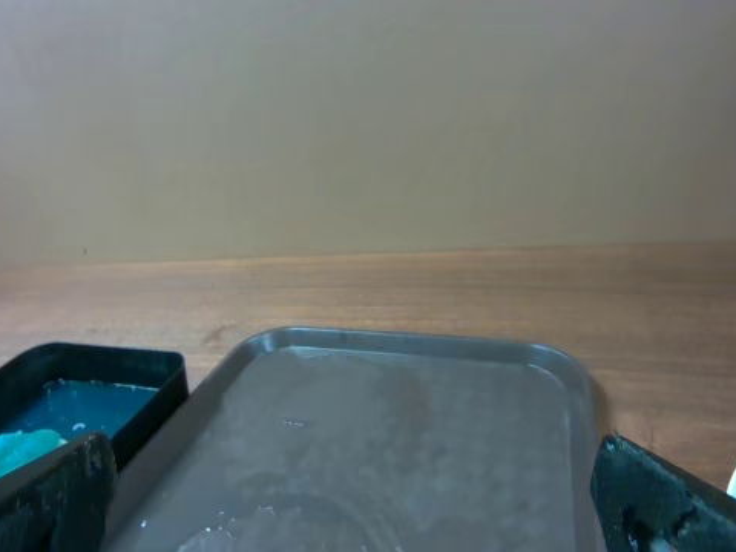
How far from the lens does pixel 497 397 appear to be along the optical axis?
14.61 inches

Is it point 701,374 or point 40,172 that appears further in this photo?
point 40,172

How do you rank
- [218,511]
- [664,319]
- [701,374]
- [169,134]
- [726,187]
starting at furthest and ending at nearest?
[169,134] → [726,187] → [664,319] → [701,374] → [218,511]

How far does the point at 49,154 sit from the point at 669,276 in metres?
0.792

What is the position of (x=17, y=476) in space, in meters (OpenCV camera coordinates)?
(-0.051, 0.029, 0.071)

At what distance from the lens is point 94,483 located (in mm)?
86

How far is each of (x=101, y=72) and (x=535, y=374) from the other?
61.4cm

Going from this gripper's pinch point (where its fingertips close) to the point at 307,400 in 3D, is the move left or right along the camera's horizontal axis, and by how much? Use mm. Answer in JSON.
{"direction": "left", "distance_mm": 46}

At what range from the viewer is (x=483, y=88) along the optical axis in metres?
0.532

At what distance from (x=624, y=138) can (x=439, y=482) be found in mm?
414

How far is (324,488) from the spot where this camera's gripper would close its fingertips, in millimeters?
245

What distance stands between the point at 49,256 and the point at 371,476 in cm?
70.6

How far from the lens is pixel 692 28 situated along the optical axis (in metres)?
0.469

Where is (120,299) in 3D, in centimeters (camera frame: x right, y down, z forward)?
(-31.8, 3.1, 62.8)

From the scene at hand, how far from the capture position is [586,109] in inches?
20.50

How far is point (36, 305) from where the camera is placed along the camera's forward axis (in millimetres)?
652

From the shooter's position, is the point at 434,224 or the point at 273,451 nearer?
the point at 273,451

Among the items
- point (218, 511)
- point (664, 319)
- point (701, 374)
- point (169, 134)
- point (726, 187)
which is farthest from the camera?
point (169, 134)

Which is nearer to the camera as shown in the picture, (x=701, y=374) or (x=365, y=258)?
(x=701, y=374)

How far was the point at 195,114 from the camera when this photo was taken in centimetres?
61.3

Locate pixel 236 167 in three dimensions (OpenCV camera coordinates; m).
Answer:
(-0.169, -0.139, 0.636)

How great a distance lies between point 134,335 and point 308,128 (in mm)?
310

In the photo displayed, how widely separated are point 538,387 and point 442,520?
0.449ft

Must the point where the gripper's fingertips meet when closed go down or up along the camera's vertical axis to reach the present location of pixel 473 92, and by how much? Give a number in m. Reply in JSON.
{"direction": "up", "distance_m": 0.231}

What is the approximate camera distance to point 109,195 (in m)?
0.699

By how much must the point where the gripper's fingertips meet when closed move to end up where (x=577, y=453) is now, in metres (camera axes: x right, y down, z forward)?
(0.134, 0.077, 0.220)

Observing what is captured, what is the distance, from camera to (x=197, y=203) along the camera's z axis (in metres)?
0.674
